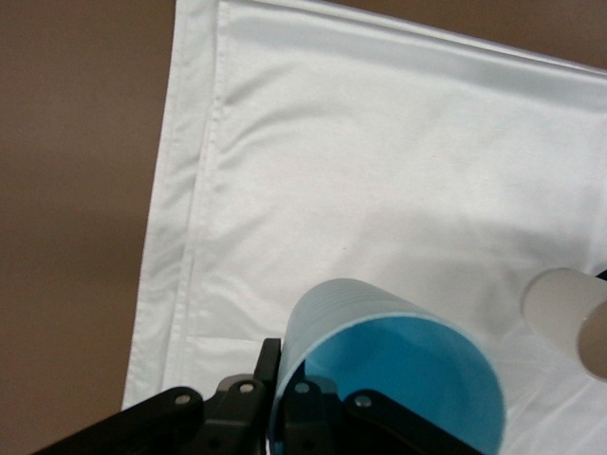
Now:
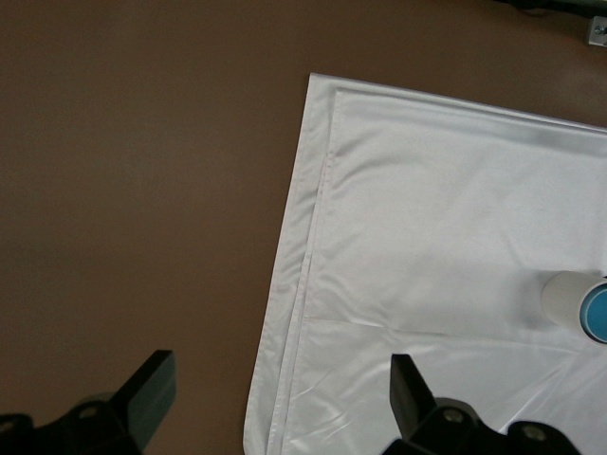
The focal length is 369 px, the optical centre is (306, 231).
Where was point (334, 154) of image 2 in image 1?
[222, 102]
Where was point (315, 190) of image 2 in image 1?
[196, 154]
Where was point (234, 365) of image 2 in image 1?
[94, 400]
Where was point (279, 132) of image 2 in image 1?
[138, 66]
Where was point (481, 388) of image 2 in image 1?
hidden
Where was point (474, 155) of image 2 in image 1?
[426, 106]
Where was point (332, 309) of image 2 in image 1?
[227, 323]
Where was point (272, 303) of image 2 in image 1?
[142, 317]
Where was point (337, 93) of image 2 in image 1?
[221, 4]
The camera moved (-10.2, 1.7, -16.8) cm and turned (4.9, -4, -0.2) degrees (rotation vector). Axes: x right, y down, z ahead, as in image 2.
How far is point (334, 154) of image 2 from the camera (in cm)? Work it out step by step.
Same point in image 1: (222, 102)
Lens distortion: small
Corrected for the turn = (222, 102) rotated by (-4.9, 4, 0.2) degrees = (251, 138)
Shift in x = 251 - 334 = -83 px
Pixels from centre = 251 - 306 = -55 px
Depth = (focal length * move right - pixels from centre * move ahead) / shift = (369 * (-10.2) - (-55) * (-16.8)) / (-83) = (-3763.8 - 924) / (-83) = -4687.8 / (-83) = 56.5 cm
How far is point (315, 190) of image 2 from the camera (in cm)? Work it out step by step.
Same point in image 1: (196, 154)
Lens distortion: small
Corrected for the turn = (196, 154) rotated by (-4.9, 4, 0.2) degrees = (225, 187)
Shift in x = 225 - 315 = -90 px
Pixels from centre = 225 - 306 = -81 px
Depth = (focal length * move right - pixels from centre * move ahead) / shift = (369 * (-10.2) - (-81) * (-16.8)) / (-90) = (-3763.8 - 1360.8) / (-90) = -5124.6 / (-90) = 56.9 cm
